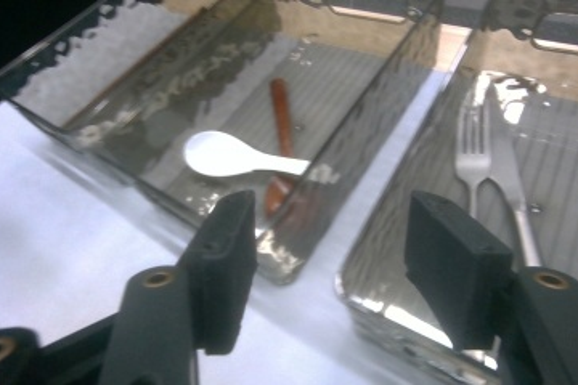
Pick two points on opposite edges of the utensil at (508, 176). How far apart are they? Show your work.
Actual size ≈ 1.8 cm
Opposite edges: (493, 181), (518, 174)
Apparent size = √((518 - 493)² + (181 - 174)²) = 26 px
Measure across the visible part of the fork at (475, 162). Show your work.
Actual size ≈ 2.5 cm
Opposite edges: (455, 162), (490, 162)
Apparent size = 490 - 455 = 35 px
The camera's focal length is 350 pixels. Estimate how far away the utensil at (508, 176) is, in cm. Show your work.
Depth = focal length · actual size / apparent size = 350 · 1.8 / 26 = 24.2 cm
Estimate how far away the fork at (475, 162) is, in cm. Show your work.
Depth = focal length · actual size / apparent size = 350 · 2.5 / 35 = 25.0 cm
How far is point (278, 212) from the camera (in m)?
0.18
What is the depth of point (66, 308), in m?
0.27
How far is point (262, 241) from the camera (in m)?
0.18
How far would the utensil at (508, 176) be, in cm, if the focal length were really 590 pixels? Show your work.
Depth = focal length · actual size / apparent size = 590 · 1.8 / 26 = 40.8 cm
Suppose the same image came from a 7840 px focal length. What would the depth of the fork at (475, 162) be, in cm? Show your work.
Depth = focal length · actual size / apparent size = 7840 · 2.5 / 35 = 560.0 cm
